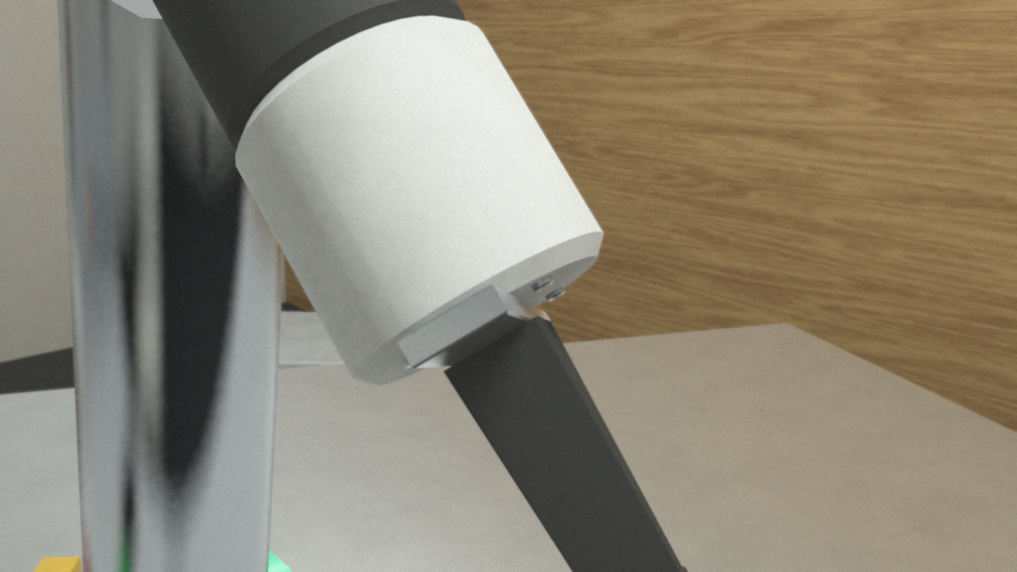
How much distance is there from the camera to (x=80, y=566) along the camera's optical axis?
73.0 cm

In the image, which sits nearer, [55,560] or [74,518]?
[55,560]

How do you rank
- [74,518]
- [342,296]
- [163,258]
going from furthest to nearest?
[74,518] > [163,258] > [342,296]

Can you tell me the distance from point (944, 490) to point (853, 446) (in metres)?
0.116

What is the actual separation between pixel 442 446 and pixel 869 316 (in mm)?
1732

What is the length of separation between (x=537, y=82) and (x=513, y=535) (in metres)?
2.403

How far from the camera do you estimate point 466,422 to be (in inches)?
42.08

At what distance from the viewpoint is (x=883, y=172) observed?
7.629 feet

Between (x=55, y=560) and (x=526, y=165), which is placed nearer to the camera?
(x=526, y=165)

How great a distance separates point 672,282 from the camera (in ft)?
9.272

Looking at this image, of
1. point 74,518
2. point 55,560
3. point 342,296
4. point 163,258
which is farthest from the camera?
point 74,518

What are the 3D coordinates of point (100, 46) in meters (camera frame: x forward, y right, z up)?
(0.317, -0.138, 0.081)

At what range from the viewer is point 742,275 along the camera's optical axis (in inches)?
104.53

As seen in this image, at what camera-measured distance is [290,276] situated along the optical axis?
14.137ft

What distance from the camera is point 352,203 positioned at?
187 mm

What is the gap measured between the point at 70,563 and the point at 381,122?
2.182 feet

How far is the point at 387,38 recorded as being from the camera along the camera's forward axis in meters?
0.191

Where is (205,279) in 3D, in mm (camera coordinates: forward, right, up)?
(353, -114, 3)

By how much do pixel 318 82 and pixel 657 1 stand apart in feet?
8.750

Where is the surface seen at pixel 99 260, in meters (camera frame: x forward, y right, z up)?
(0.347, -0.152, 0.009)

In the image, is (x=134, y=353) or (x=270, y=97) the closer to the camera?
(x=270, y=97)

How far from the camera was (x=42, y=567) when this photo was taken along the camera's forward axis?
714 millimetres

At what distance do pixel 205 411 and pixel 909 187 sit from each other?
2227mm
